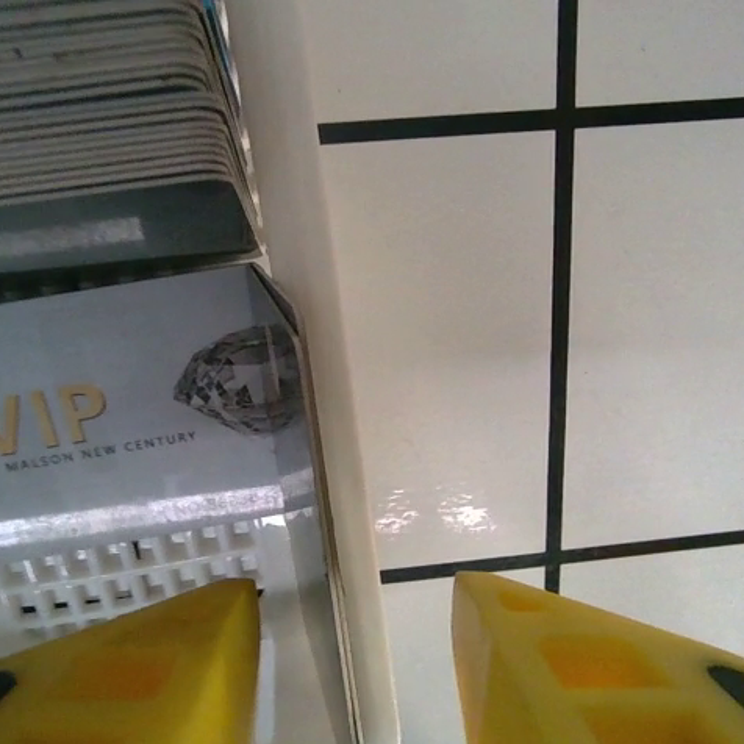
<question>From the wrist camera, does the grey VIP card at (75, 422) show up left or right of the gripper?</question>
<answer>Left</answer>
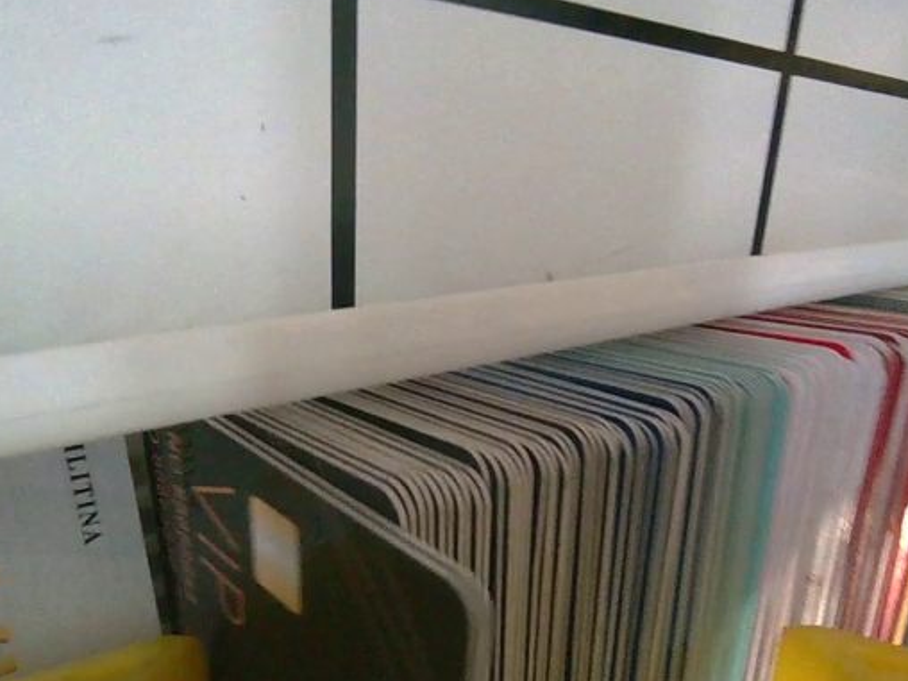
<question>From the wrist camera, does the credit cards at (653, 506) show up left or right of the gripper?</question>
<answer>Right</answer>
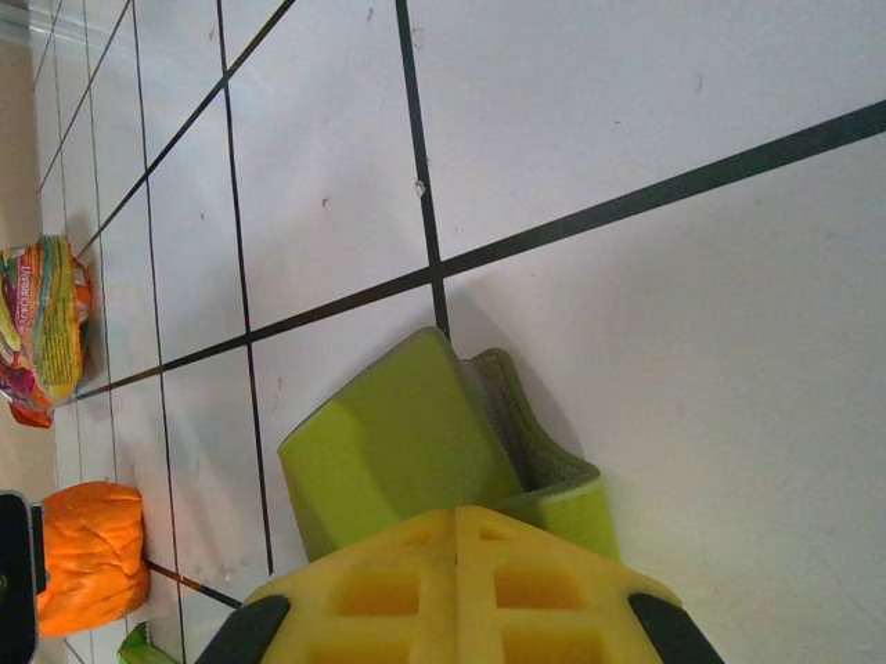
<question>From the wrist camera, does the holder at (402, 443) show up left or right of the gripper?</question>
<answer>Left</answer>
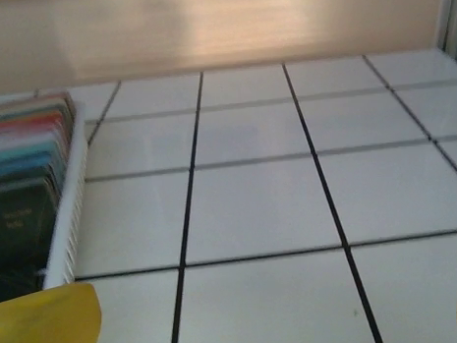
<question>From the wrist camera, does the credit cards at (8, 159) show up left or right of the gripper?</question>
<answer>Left</answer>
